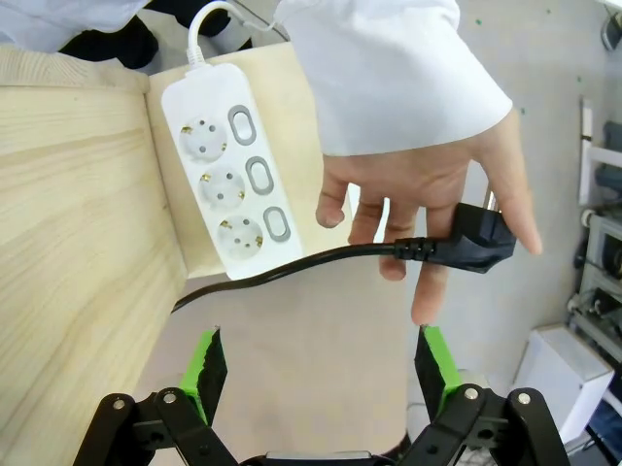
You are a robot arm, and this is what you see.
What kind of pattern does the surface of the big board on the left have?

Wood grain

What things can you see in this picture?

A white power strip, a hand with a black plug and cable, pale wooden boards, and a black gripper with green parts.

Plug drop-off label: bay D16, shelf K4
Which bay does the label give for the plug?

Bay D16

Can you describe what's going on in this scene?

A person in a white sleeve is holding out a black power plug beside a white power strip that rests on pale wood. A black gripper with green parts on its fingers reaches in from the bottom edge. The background shows a light floor with some equipment off to the right.

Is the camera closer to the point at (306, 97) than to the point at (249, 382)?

Yes.

